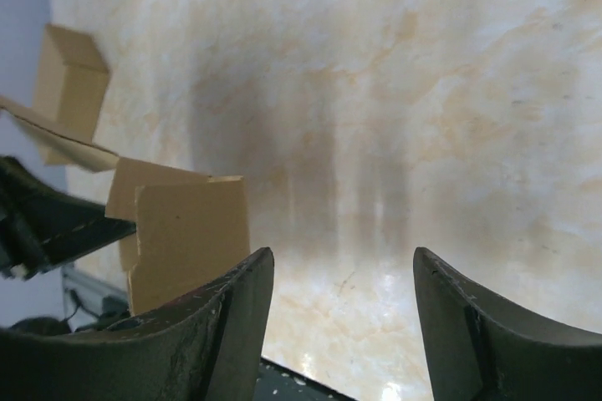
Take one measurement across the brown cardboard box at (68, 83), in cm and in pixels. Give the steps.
Physical size ≈ 10.0 cm
Opposite edges: (37, 74), (103, 93)
Apparent size = sqrt((103 - 37)^2 + (93 - 74)^2) = 69 px
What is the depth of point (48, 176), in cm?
64.1
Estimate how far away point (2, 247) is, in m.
0.273
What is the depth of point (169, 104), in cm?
41.3
